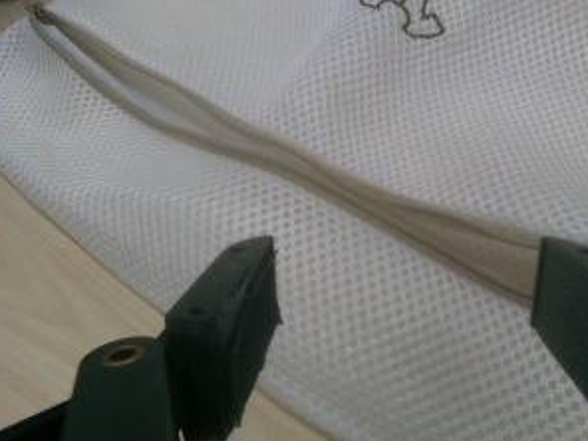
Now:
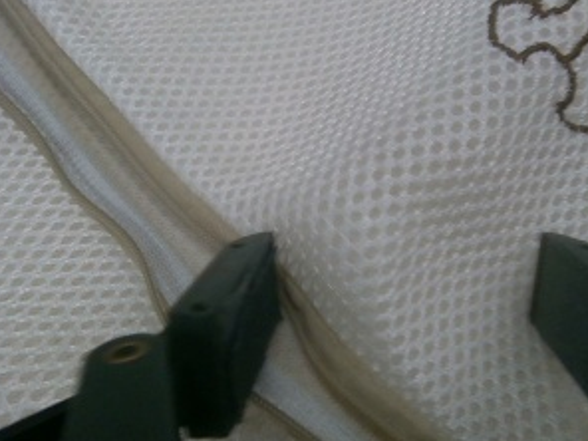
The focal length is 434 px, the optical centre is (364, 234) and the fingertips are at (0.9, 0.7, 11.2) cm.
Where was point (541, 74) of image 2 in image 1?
[388, 12]
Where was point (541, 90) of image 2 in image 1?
[390, 20]
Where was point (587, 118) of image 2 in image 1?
[420, 30]
